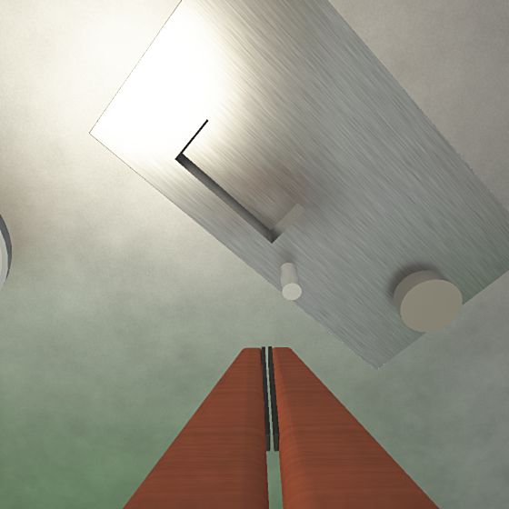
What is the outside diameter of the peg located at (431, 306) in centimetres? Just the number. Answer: 3.1
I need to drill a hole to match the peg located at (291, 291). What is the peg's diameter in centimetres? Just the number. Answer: 0.9
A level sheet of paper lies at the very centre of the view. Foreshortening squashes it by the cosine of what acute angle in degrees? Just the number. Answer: 23
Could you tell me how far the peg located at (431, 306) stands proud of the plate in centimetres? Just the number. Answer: 1.1
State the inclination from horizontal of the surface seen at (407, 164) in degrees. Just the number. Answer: 0
